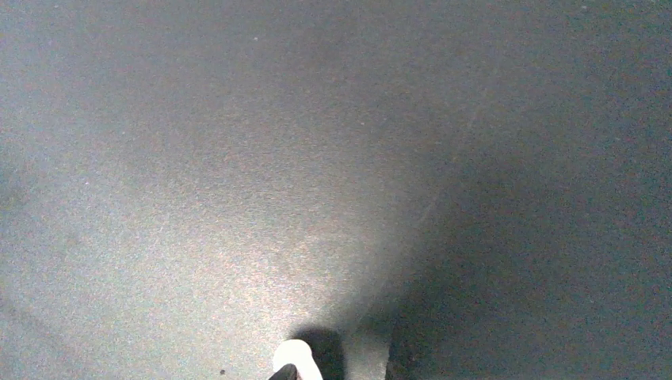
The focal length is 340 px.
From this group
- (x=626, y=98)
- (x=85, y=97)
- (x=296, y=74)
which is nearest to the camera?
(x=626, y=98)

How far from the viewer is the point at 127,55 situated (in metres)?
0.140

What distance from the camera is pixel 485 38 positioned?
0.328 ft

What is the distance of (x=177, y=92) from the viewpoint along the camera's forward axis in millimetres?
133

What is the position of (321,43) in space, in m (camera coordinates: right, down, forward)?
(-0.004, -0.050, 0.115)

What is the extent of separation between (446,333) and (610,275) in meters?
0.047

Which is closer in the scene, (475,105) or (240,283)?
(475,105)

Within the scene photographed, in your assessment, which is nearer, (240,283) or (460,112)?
(460,112)

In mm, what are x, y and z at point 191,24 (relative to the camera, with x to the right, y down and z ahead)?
(-54, -64, 130)

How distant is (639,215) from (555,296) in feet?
0.100

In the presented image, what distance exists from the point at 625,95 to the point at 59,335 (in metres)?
0.231

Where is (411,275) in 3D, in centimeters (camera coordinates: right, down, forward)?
(2.5, 2.7, 10.8)

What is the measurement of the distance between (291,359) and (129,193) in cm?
9.3

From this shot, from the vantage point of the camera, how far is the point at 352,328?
11.4 centimetres

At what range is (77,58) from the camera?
148 mm

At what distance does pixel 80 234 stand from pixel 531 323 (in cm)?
17.7

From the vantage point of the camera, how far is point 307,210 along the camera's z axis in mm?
118

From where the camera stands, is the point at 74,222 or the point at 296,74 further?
the point at 74,222

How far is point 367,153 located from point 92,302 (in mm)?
136

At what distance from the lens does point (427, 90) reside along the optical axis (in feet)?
0.345

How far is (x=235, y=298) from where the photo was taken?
12.7cm

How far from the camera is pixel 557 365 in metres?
0.096

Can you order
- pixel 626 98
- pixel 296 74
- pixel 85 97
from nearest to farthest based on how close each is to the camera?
pixel 626 98, pixel 296 74, pixel 85 97
